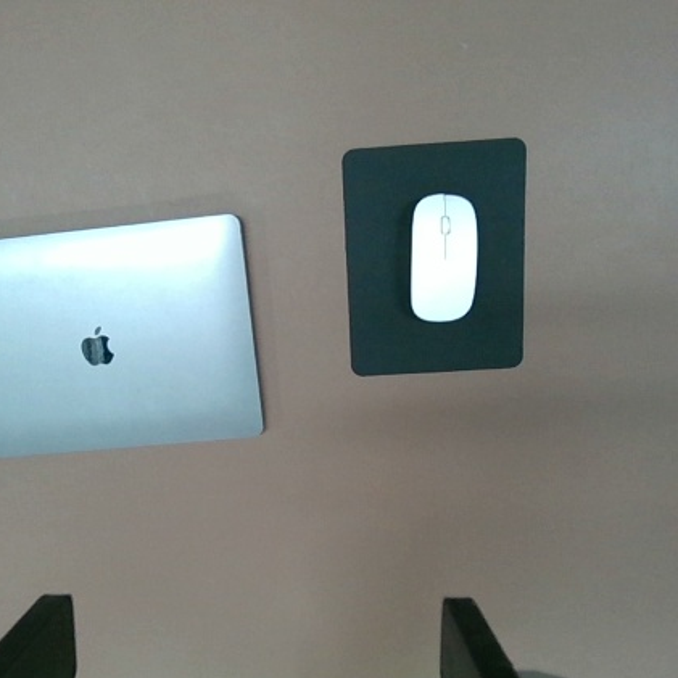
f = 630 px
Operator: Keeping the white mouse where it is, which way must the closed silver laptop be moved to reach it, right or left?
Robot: Right.
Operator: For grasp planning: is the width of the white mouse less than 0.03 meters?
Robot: No.
